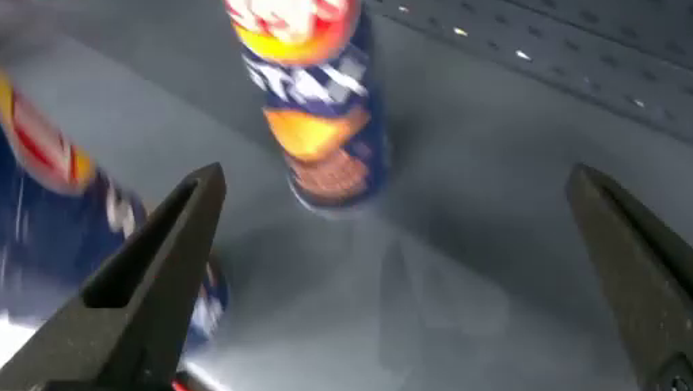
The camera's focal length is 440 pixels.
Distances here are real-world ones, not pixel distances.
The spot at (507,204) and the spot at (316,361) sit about six inches from each other.
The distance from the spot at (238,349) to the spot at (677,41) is twelve inches.
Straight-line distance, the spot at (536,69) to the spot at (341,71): eight inches.
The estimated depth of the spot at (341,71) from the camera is seven inches.
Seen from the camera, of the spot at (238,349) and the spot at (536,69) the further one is the spot at (536,69).
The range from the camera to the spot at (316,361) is nine inches.
